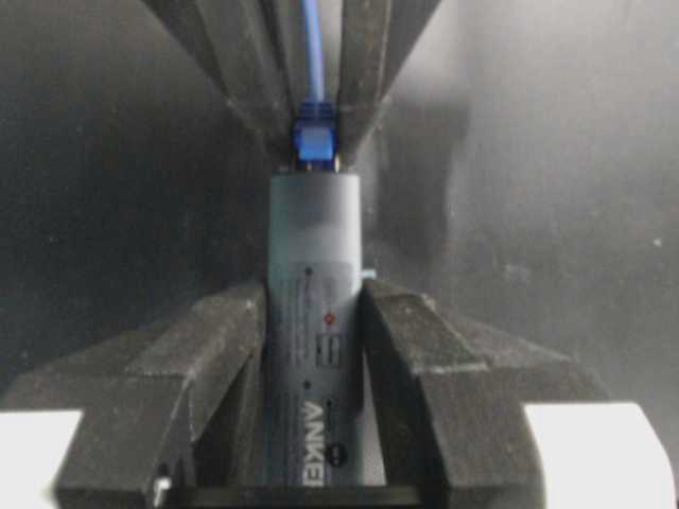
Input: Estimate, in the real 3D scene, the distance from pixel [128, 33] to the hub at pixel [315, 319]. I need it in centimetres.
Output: about 9.1 cm
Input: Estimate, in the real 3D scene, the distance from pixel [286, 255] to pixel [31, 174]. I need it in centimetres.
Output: about 7.1 cm
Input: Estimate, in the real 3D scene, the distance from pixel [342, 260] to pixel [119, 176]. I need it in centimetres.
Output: about 6.3 cm
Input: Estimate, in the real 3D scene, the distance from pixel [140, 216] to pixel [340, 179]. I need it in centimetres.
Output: about 5.3 cm
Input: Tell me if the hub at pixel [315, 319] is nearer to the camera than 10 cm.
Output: no
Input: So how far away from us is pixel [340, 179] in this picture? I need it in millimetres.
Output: about 149 mm
